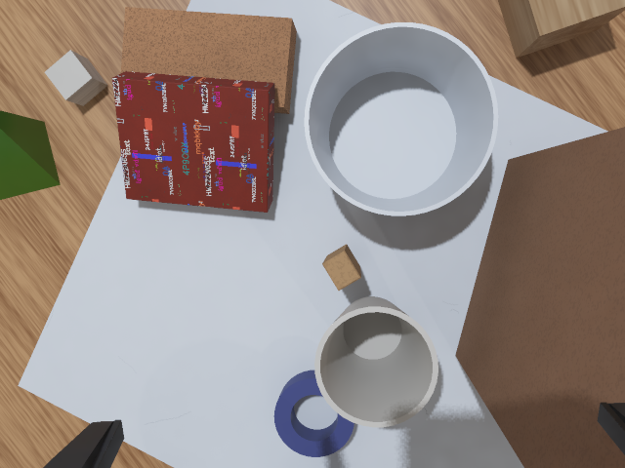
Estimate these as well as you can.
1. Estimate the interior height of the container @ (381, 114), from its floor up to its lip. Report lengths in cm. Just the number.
7
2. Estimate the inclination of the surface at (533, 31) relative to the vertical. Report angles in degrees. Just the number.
1
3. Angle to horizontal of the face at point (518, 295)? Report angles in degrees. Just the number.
90
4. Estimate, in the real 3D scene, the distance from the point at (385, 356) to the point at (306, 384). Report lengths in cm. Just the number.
6
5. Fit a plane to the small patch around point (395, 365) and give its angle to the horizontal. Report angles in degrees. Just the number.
83
